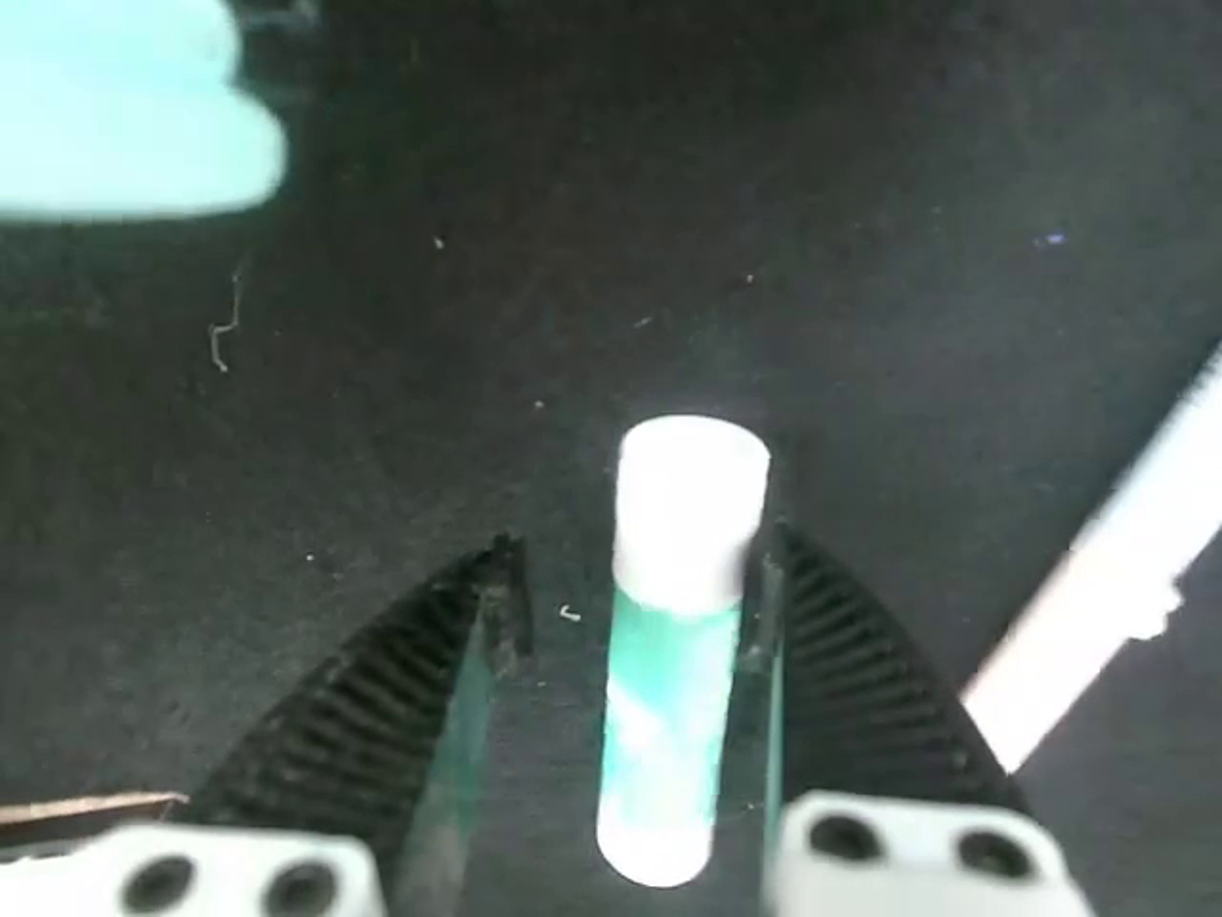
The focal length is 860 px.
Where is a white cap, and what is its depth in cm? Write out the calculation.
Position in the image: (694, 472)
Opposite edges: (679, 612), (698, 418)
Size in pixels = sqrt((698 - 679)^2 + (612 - 418)^2) = 195 px
Real size: about 2.9 cm
Distance from the camera = focal length * real size / size in pixels = 860 * 2.9 / 195 = 12.8 cm
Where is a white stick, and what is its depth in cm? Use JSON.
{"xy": [1110, 593], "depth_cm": 14.1}
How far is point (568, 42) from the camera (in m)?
0.11
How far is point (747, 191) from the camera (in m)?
0.11
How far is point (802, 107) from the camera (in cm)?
11.0
